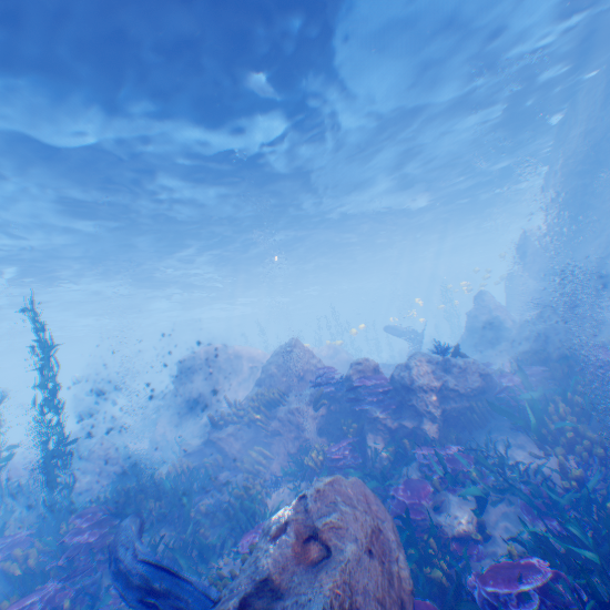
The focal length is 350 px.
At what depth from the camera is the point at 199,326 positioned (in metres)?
73.1

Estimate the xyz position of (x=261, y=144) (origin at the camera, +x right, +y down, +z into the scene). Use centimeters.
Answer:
(-180, -665, 1463)

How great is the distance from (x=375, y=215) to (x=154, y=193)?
53.4 ft

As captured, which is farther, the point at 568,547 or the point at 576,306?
the point at 576,306

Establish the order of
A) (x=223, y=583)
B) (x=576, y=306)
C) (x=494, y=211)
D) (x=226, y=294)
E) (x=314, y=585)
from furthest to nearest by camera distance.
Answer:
(x=226, y=294)
(x=494, y=211)
(x=576, y=306)
(x=223, y=583)
(x=314, y=585)

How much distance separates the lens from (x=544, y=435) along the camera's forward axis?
25.7 feet

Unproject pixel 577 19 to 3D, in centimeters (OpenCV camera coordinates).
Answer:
(902, -946, 1132)

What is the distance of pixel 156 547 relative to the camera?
787cm

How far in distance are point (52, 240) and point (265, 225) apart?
1200cm

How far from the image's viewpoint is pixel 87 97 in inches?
411

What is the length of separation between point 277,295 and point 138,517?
4964 cm

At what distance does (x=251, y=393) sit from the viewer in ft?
45.0

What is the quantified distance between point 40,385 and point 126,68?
916cm

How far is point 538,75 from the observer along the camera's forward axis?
45.6ft

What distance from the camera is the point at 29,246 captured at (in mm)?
19510

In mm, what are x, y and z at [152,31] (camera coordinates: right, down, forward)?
(-3806, -6852, 8852)

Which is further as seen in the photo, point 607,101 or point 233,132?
point 607,101

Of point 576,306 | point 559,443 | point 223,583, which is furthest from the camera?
point 576,306

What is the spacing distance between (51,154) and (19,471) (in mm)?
19992

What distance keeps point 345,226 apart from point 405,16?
60.4ft

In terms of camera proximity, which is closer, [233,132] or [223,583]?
[223,583]

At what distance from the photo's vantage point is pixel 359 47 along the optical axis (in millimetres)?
10641

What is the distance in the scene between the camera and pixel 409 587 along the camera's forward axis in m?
4.74
